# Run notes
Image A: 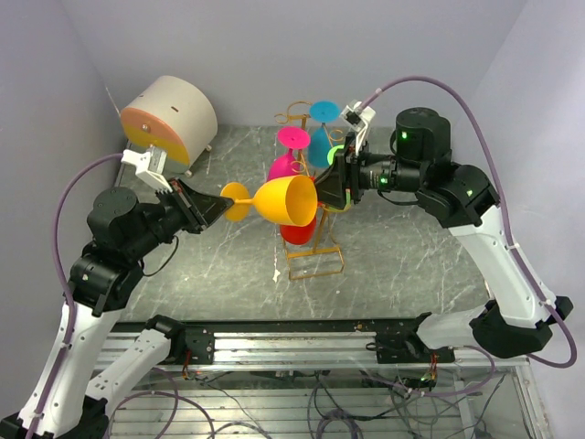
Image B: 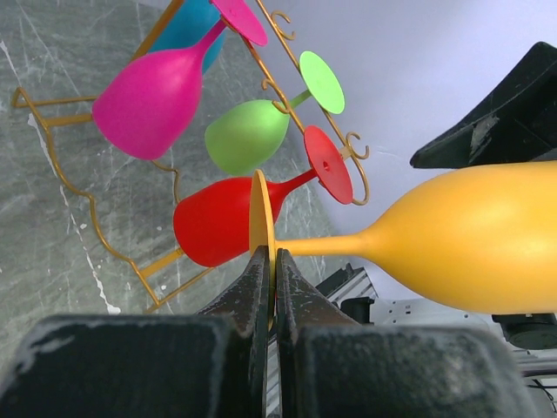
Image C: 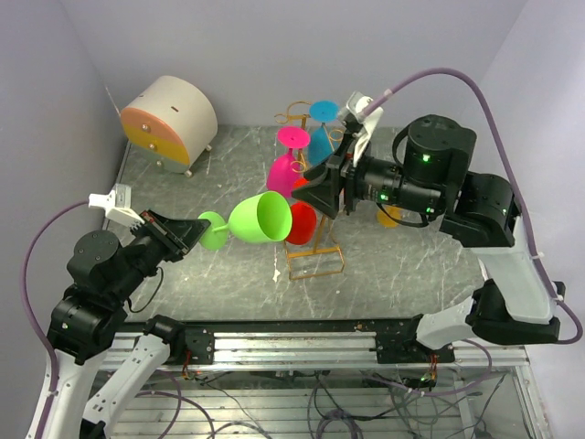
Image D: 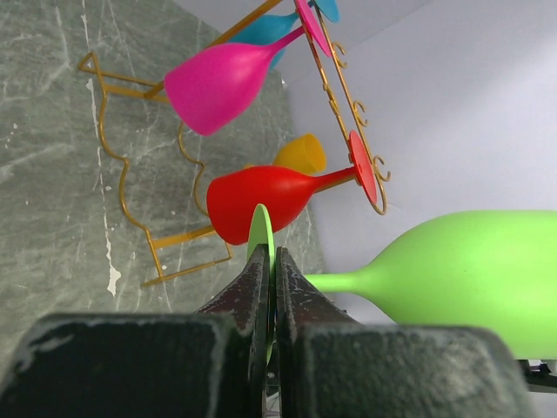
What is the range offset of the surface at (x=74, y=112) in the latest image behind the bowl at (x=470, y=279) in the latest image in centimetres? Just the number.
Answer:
32.4
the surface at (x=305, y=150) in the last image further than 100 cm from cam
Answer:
No.
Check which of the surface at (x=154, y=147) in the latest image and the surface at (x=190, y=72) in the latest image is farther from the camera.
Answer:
surface at (x=154, y=147) in the latest image
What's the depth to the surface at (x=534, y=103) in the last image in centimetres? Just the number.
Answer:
71.8
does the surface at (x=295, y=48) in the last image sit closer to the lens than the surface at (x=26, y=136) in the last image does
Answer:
No.
